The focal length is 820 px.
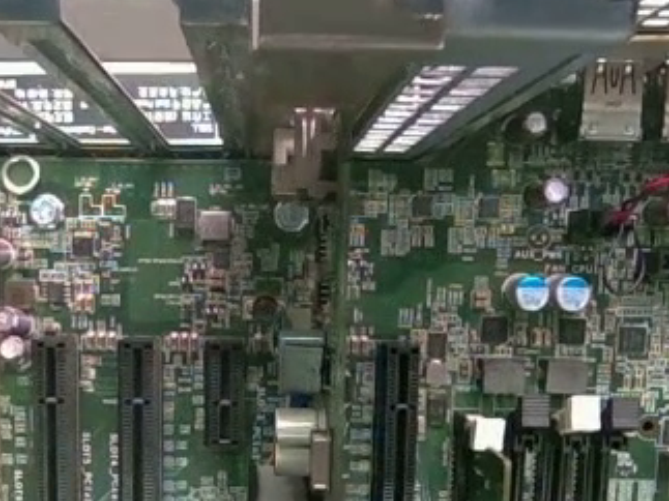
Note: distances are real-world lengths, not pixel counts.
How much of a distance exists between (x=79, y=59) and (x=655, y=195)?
0.145 metres

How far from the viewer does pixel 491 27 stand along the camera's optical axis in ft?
0.296

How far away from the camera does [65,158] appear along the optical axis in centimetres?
19.2

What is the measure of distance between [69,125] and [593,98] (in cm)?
11.1

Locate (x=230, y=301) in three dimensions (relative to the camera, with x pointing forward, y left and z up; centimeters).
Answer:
(19.4, 2.5, -1.2)

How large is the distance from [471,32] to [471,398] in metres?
0.124

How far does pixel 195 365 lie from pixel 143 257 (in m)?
0.029

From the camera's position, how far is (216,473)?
7.59 inches

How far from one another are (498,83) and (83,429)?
13.0 centimetres

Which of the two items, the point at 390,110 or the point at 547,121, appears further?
the point at 547,121

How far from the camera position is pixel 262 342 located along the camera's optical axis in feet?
0.638

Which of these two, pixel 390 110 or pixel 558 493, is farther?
pixel 558 493

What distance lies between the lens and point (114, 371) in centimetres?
19.1

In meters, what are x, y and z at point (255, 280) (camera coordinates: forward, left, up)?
(0.195, 0.019, -0.007)

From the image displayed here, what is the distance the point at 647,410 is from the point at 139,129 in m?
0.137

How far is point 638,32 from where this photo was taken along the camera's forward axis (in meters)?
0.166

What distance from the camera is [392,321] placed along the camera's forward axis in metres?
0.197

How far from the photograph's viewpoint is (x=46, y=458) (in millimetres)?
187

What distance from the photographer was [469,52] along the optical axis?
0.097m

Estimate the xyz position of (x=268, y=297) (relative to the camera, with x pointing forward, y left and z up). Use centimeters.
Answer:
(19.4, 1.6, -1.1)

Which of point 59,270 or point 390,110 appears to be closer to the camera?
point 390,110
